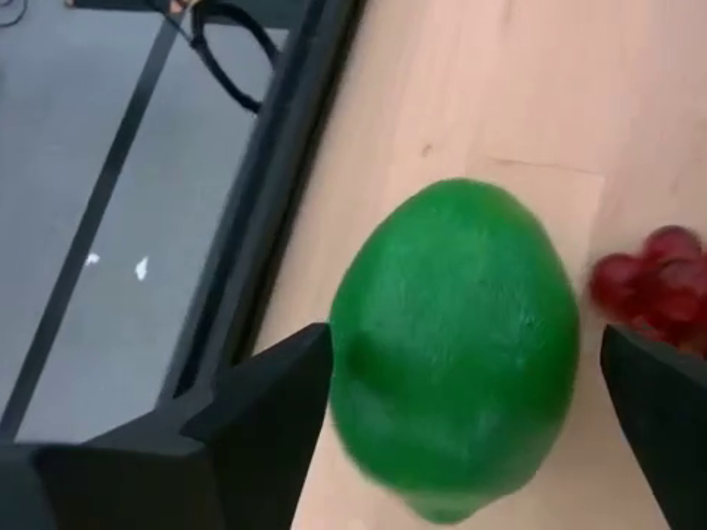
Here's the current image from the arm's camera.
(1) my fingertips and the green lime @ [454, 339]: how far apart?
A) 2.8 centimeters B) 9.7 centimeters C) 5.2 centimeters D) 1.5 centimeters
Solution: D)
